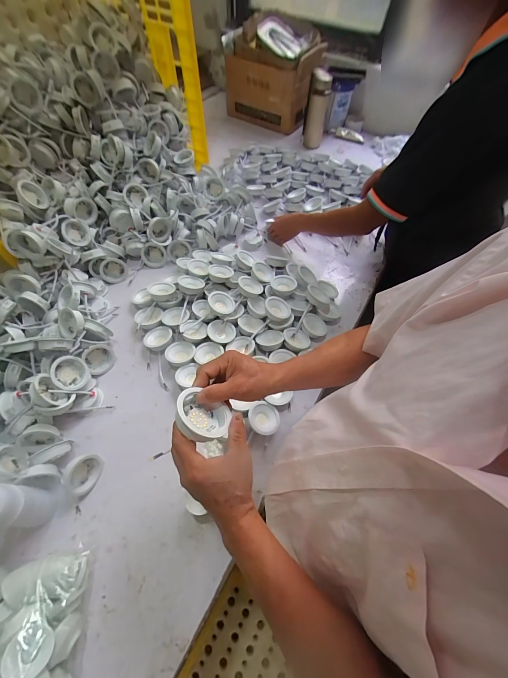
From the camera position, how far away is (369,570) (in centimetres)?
23.4

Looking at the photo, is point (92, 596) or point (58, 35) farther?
point (58, 35)

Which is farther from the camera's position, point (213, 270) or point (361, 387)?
point (213, 270)

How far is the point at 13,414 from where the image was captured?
1.819ft

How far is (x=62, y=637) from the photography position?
1.341ft

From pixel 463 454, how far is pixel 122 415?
24.78 inches

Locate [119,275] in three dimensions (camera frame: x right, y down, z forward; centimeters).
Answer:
(-39.7, -18.6, 82.0)

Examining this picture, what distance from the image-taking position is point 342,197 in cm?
100.8

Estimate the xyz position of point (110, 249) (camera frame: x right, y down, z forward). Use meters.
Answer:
(-0.424, -0.266, 0.821)

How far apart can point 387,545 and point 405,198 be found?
2.106 ft

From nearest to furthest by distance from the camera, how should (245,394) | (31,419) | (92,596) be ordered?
(245,394), (92,596), (31,419)

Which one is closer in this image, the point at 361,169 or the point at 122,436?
the point at 122,436

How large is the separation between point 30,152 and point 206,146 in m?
0.61

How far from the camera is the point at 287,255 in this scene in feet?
2.93

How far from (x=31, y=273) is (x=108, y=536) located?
0.64 m

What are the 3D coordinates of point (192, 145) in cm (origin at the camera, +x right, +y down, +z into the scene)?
(-24.0, -76.2, 108.9)

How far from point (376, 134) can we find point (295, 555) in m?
1.59

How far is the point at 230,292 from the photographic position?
0.77 m

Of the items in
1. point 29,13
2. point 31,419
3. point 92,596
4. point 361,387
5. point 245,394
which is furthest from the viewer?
point 29,13

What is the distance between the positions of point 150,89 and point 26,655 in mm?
1391

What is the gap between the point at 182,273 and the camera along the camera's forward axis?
812mm

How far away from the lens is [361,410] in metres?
0.28

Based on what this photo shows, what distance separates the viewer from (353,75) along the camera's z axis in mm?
1135
